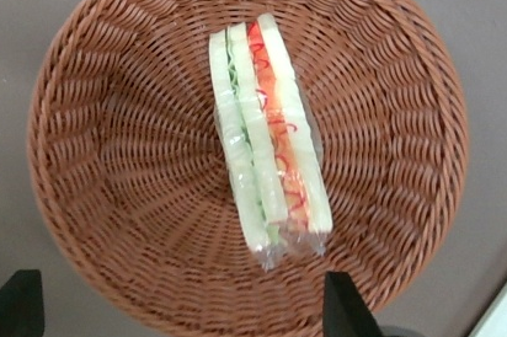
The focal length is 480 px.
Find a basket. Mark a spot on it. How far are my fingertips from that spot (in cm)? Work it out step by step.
Where the fingertips would meet: at (186, 278), depth ~ 16.3 cm
Basket: at (122, 170), depth ~ 36.9 cm
Ahead = object depth - fingertip depth = 36.9 - 16.3 = 20.6 cm
Right of the fingertips ~ -6.5 cm
Down from the fingertips ~ -1.8 cm
Distance = sqrt(ahead**2 + right**2 + down**2) = sqrt(20.6**2 + (-6.5)**2 + (-1.8)**2) = 21.7 cm
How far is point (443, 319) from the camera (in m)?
0.399
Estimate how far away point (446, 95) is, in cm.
29.6
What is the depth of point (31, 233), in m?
0.400
